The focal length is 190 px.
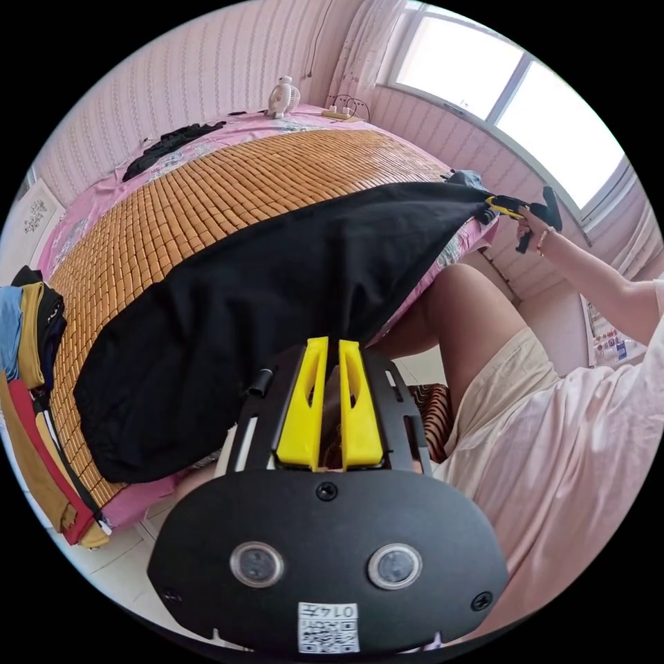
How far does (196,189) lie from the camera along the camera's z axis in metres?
0.478

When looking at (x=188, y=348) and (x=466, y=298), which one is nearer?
(x=188, y=348)

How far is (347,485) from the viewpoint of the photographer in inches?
1.89

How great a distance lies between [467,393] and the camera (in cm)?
34.1

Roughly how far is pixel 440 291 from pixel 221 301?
55.0 centimetres

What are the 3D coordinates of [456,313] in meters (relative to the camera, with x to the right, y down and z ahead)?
(0.317, -0.064, 0.442)

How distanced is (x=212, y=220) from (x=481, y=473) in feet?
2.786

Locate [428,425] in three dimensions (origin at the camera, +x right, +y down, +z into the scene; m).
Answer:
(0.199, 0.183, 0.357)

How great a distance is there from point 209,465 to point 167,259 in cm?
49.7

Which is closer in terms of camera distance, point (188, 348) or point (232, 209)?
point (188, 348)

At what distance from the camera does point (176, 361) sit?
250mm

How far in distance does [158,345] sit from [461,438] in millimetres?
587

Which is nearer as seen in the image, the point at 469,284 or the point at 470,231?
the point at 469,284

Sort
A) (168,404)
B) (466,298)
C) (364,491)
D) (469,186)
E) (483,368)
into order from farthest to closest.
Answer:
(469,186) → (466,298) → (483,368) → (168,404) → (364,491)

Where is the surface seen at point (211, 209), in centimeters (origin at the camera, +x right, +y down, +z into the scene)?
(-37.8, -39.6, 45.3)

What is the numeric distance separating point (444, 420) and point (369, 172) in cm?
95.4

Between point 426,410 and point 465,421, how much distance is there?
93mm

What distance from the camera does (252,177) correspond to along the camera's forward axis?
1.760ft

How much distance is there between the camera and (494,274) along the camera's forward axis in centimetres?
173.3

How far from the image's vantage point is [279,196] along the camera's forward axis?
0.517 meters

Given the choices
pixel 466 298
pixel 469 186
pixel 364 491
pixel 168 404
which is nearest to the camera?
pixel 364 491

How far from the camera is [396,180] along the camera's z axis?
674 mm

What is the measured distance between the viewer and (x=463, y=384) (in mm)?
365
